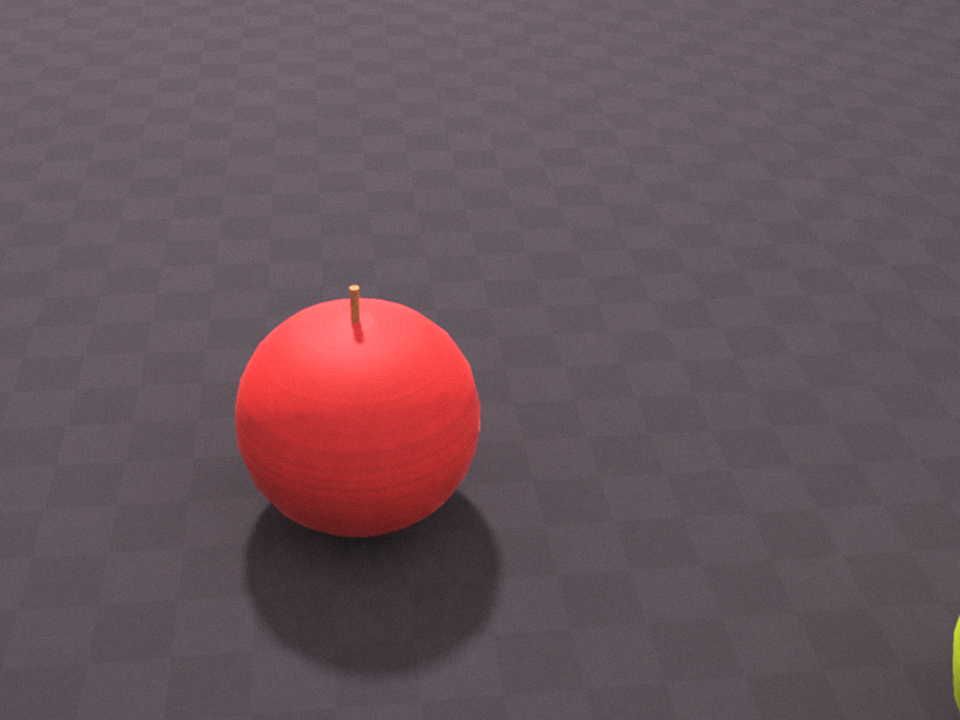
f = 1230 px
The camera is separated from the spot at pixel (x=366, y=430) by 12.2 inches.
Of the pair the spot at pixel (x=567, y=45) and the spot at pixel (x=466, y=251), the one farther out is the spot at pixel (x=567, y=45).
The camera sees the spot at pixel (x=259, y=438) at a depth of 12.6 inches.
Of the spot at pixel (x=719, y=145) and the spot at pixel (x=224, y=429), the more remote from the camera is the spot at pixel (x=719, y=145).
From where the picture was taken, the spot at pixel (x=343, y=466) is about 12.3 inches away.
